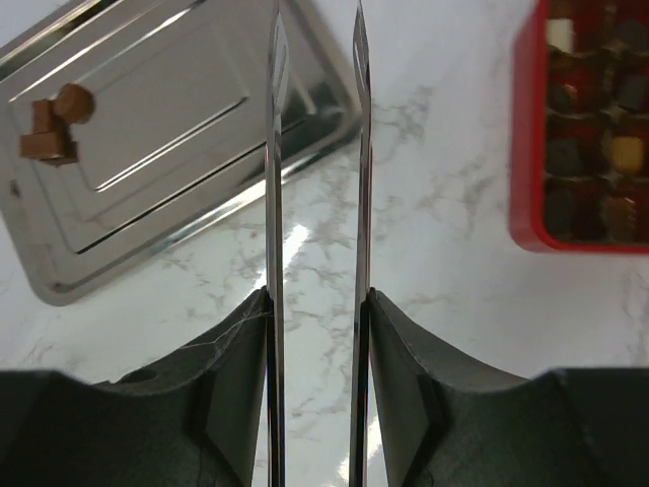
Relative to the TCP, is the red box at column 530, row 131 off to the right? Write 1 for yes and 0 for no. 1
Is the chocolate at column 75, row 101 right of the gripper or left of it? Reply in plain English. Compared with the jaws, the chocolate at column 75, row 101 is off to the left.
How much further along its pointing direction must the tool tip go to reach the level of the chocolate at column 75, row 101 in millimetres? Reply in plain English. Only counting the approach direction, the chocolate at column 75, row 101 is forward of the fingertip plane by 258 mm.
